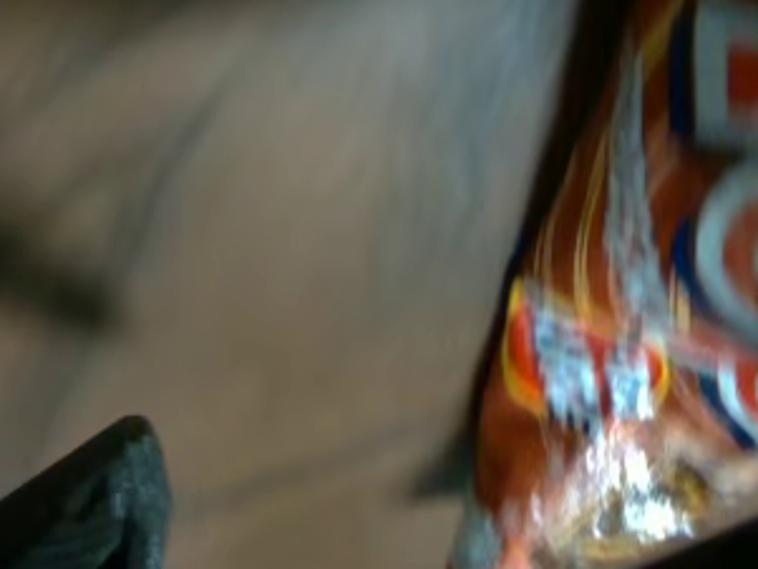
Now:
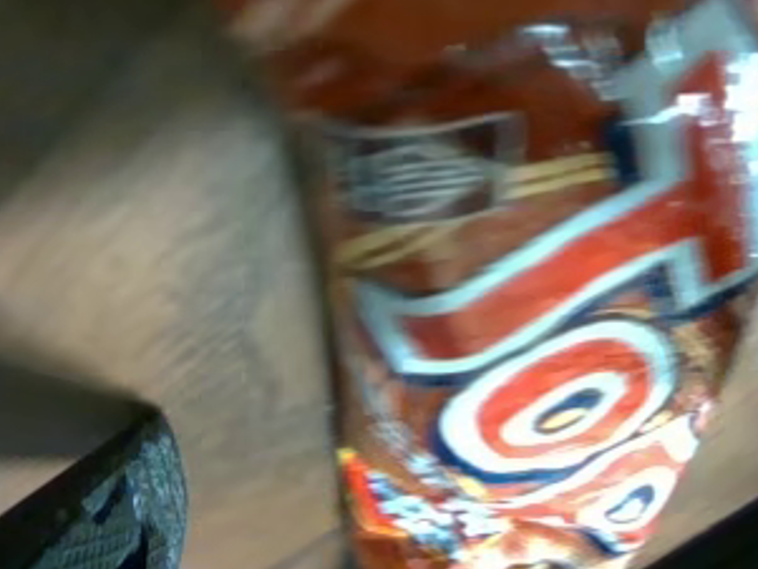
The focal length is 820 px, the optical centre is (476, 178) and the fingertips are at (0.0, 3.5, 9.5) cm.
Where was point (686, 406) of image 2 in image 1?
out of view
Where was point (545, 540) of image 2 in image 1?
[685, 433]
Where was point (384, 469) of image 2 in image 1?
[574, 307]
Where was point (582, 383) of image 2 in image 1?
out of view
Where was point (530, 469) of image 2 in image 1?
[747, 314]
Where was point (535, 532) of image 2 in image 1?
[680, 421]
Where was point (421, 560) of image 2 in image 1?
[556, 440]
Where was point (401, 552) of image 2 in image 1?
[538, 429]
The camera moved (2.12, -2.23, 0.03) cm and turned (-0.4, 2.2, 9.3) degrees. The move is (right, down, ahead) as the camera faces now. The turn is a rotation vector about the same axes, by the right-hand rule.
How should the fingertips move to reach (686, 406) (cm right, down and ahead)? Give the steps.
In image 1: out of view, so can't triangulate
Depth ≈ 9.0 cm
Right of the camera = (x - centre x) * depth / focal length = (686 - 476) * 9.0 / 820 = 2.3 cm
Down from the camera = (y - centre y) * depth / focal length = (406 - 178) * 9.0 / 820 = 2.5 cm
Offset = (right, down, depth) - fingertips = (2.3, 2.5, 9.0) - (0.0, 3.5, 9.5) = (2.3, -1.0, -0.5) cm
Between the fingers? maybe
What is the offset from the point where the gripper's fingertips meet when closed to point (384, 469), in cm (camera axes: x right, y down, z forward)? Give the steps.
In image 1: (574, 307)
Lens distortion: small
Corrected for the turn = (574, 307) rotated by (0.4, -2.2, -9.3) degrees = (561, 286)
Disparity in y = 286 - 469 = -183 px
Pixels from centre = 286 - 178 = 108 px
Depth = (focal length * move down - pixels from centre * move ahead) / disparity = (820 * (-2.23) - 108 * 0.03) / (-183) = (-1828.6 - 3.24) / (-183) = -1831.84 / (-183) = 10.0 cm
Right of the camera = (x - centre x) * depth / focal length = (384 - 476) * 10.0 / 820 = -1.1 cm
Down from the camera = (y - centre y) * depth / focal length = (469 - 178) * 10.0 / 820 = 3.5 cm
Offset = (right, down, depth) - fingertips = (-1.1, 3.5, 10.0) - (0.0, 3.5, 9.5) = (-1.1, 0.0, 0.5) cm
Between the fingers? yes
